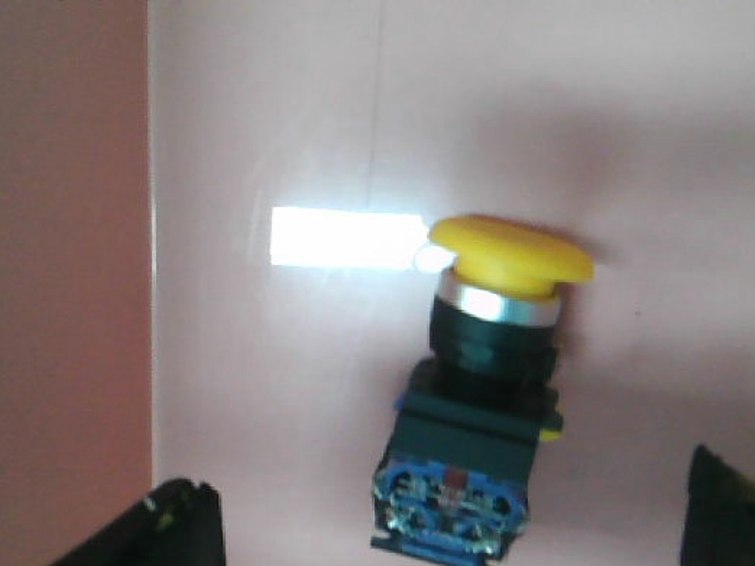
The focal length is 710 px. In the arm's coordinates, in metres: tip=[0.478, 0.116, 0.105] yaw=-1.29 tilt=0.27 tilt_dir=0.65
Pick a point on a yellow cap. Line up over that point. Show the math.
Yellow cap: at (511, 259)
Where the gripper would land: (468, 453)
Error right in the image ≈ 0.009 m
Error up in the image ≈ 0.043 m
Image right, in the arm's axes = (cos(yaw), sin(yaw)) = (cos(-1.29), sin(-1.29)) = (0.277, -0.961)
Image up, in the arm's axes = (-sin(yaw), cos(yaw)) = (0.961, 0.277)
Move = error right × image right + error up × image up = 0.009 × (0.277, -0.961) + 0.043 × (0.961, 0.277) = (0.044, 0.003) m
New position = tip + move = (0.478, 0.116) + (0.044, 0.003) = (0.522, 0.119) m
Distance to move = √(0.044² + 0.003²) = 0.044 m
Already lined up (within 0.02 m)? 0.044 ≥ 0.02, so no
